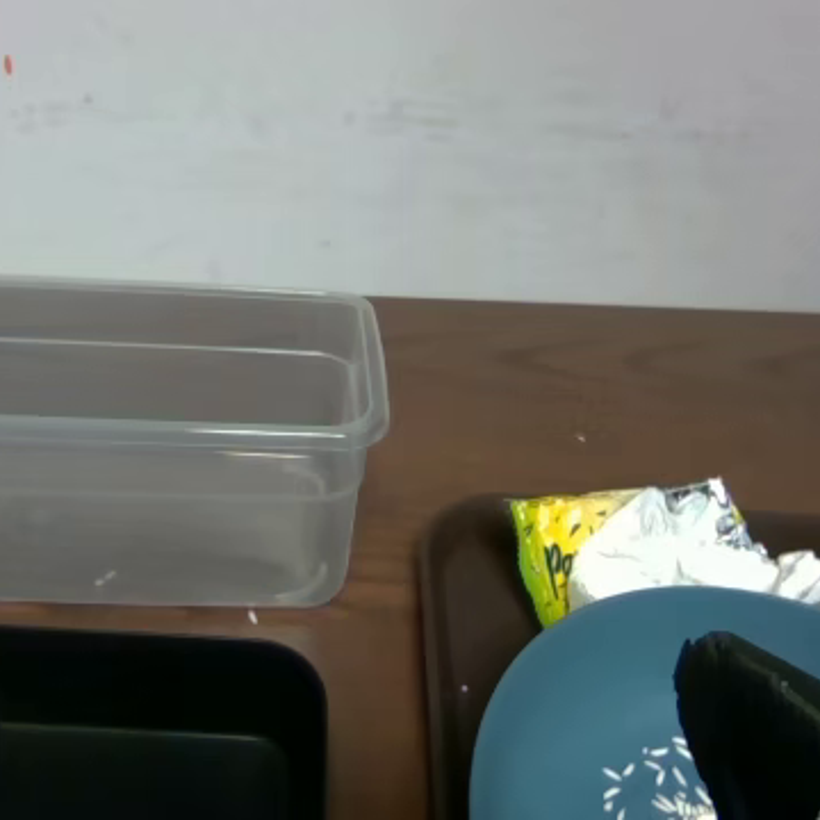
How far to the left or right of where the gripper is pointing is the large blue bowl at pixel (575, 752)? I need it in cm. Estimate: 8 centimetres to the right.
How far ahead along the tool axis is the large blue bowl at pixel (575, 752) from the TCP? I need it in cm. Approx. 10 centimetres.
